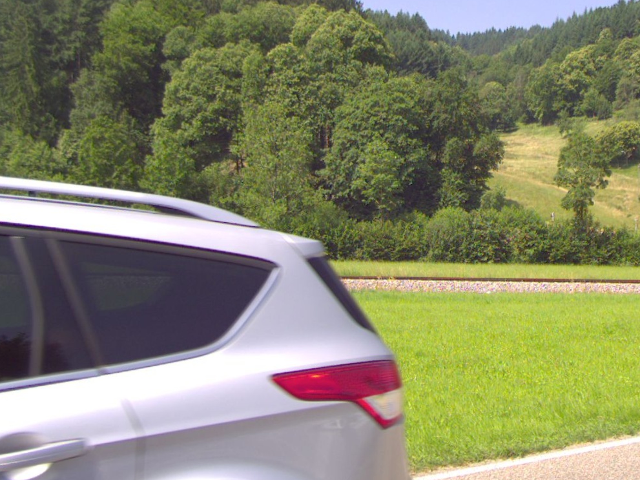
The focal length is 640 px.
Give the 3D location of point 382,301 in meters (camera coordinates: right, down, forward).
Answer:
(0.20, 0.18, 1.98)

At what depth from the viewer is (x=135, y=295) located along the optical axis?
1.73 m

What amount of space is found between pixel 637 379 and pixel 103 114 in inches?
2582

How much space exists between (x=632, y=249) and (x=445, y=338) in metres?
73.5

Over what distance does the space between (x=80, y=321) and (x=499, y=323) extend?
1.34 m

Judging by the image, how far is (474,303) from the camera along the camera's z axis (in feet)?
7.24

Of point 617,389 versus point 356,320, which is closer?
point 356,320

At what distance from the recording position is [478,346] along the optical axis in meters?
2.06

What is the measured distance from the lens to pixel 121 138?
68937mm

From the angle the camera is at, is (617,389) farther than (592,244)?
No

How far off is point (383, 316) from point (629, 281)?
3659 centimetres

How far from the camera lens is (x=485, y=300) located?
7.46 ft

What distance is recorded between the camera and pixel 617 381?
892 centimetres

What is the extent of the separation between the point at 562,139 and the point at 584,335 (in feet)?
196

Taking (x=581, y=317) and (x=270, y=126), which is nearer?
(x=581, y=317)

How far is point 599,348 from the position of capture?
1337cm

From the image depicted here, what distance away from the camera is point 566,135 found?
70.2m

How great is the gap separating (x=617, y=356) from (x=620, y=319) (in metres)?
5.95

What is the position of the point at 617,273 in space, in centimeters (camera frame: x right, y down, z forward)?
(2024, 218, 4111)

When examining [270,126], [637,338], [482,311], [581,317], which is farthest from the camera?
[270,126]

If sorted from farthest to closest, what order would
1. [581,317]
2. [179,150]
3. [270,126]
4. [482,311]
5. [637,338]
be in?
[179,150] → [270,126] → [581,317] → [637,338] → [482,311]

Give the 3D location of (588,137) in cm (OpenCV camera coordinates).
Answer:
(3037, -1131, 6935)

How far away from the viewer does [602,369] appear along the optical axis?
1092 cm
